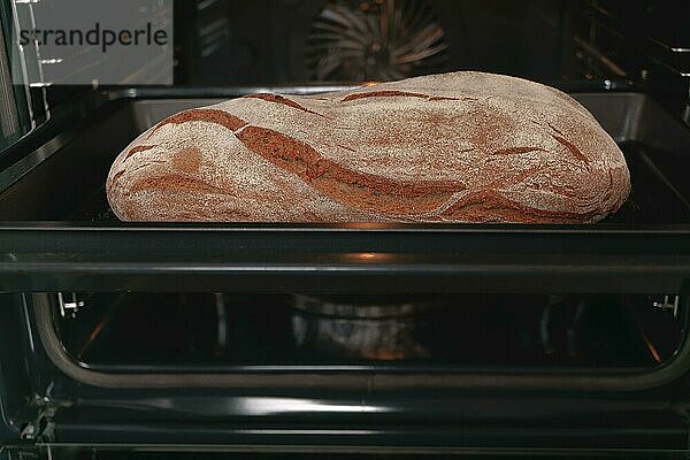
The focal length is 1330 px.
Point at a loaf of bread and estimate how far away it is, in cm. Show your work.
Position in the image: (377, 159)
Endpoints: (110, 173), (616, 150)
Size in the image = √((616 − 110)² + (173 − 150)²) = 507 px
Physical size ≈ 34.0 cm
Distance from the camera = focal length × physical size / size in the image = 1330 × 34.0 / 507 = 89.2 cm
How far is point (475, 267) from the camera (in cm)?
78.4
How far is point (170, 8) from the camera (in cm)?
112.4
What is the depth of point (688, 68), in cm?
101.7
